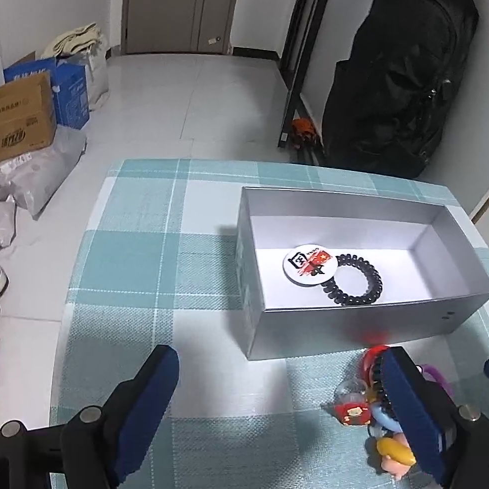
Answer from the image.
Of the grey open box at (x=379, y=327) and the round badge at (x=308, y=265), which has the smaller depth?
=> I'd say the grey open box.
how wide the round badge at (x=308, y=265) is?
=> Roughly 4.4 centimeters.
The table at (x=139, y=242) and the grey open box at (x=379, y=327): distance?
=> About 18.9 centimeters.
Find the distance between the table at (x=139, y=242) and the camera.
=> About 22.8 centimeters.
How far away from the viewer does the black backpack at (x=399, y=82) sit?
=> 39.5 centimeters or so.
